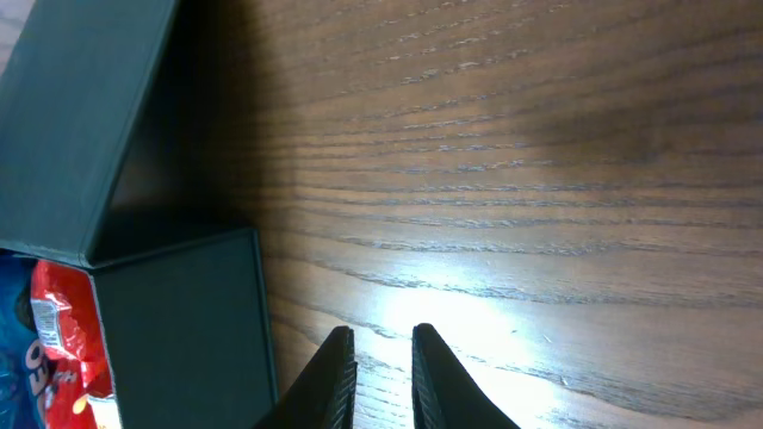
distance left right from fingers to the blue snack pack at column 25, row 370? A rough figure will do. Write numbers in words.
twenty-one centimetres to the left
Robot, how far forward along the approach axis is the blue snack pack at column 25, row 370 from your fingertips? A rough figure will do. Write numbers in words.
nine centimetres
